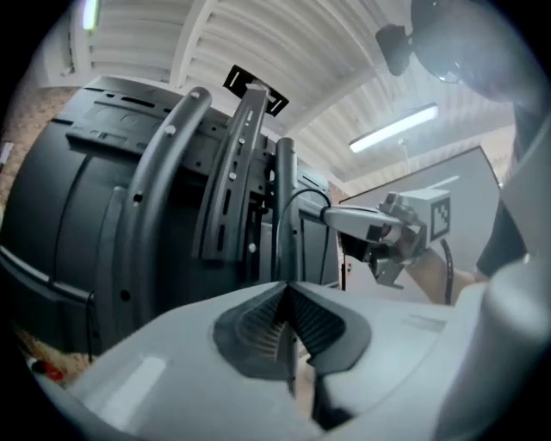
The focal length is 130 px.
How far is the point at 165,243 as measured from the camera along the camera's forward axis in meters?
0.161

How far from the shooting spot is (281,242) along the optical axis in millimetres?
205

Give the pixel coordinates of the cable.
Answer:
(306, 189)

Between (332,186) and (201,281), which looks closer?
(201,281)

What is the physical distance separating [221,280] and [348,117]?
2008mm

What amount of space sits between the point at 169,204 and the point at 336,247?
599 mm

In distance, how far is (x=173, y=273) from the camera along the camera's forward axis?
6.18 inches

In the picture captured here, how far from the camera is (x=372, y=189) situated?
85.5 cm

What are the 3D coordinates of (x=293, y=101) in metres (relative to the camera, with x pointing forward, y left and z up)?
(1.190, -0.168, 1.381)

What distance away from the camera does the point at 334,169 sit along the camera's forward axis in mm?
2289

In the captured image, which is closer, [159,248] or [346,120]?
[159,248]

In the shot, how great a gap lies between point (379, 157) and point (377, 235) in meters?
2.606

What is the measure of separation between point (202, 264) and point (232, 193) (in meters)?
0.128

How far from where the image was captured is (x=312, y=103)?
1.193 m

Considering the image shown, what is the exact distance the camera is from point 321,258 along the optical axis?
45.3 centimetres

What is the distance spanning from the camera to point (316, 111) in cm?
116.5

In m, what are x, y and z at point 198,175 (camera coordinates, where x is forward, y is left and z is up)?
(0.178, 0.125, 0.070)

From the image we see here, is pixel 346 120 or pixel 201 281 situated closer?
pixel 201 281
